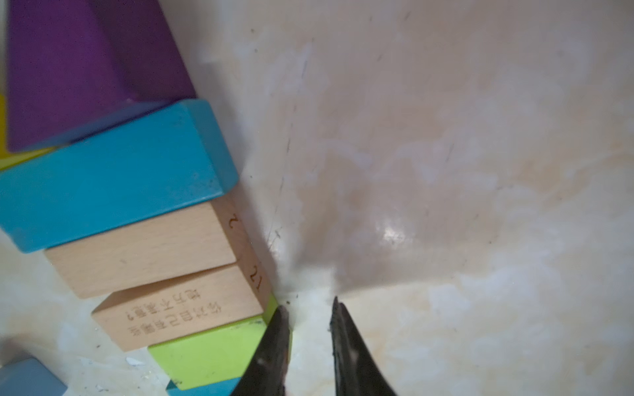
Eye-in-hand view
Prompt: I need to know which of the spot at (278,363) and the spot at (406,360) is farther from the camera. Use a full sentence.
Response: Of the spot at (278,363) and the spot at (406,360), the camera is farther from the spot at (406,360).

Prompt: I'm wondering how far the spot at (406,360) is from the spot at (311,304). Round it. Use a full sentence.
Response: The spot at (311,304) and the spot at (406,360) are 6 cm apart.

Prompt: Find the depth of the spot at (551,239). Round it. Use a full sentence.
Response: The distance from the camera to the spot at (551,239) is 9 cm.

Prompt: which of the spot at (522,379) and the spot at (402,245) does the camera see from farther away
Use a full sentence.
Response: Of the spot at (522,379) and the spot at (402,245), the more distant from the viewpoint is the spot at (522,379).

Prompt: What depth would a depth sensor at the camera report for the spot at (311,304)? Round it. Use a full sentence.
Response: The distance from the camera to the spot at (311,304) is 11 cm.

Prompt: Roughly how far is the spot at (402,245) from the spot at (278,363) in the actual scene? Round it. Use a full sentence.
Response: The distance of the spot at (402,245) from the spot at (278,363) is about 6 cm.

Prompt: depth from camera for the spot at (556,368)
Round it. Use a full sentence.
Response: From where the picture was taken, the spot at (556,368) is about 11 cm away.

